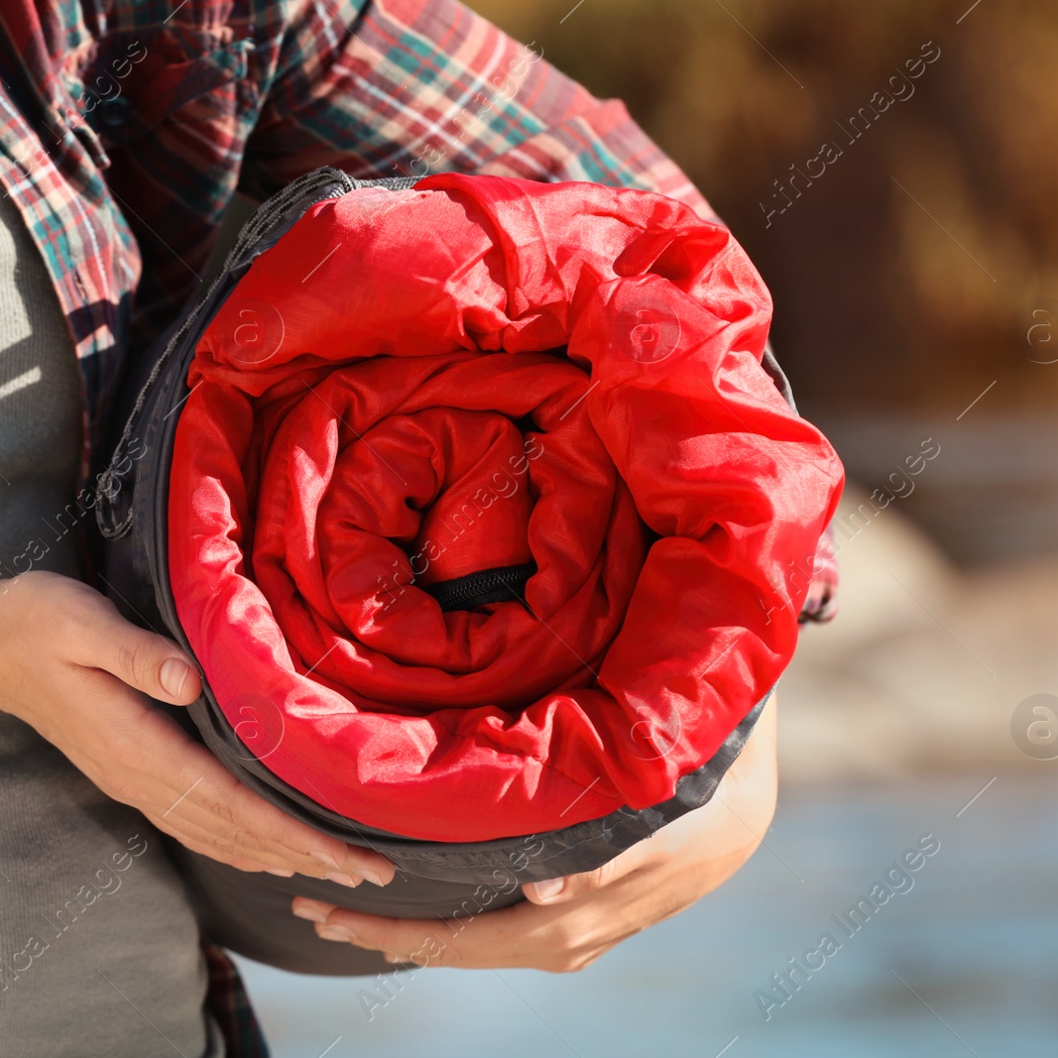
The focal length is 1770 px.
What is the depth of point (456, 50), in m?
0.73
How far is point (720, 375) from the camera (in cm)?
56.8
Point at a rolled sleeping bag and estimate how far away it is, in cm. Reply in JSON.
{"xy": [467, 531], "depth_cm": 60.1}
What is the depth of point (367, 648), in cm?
58.6
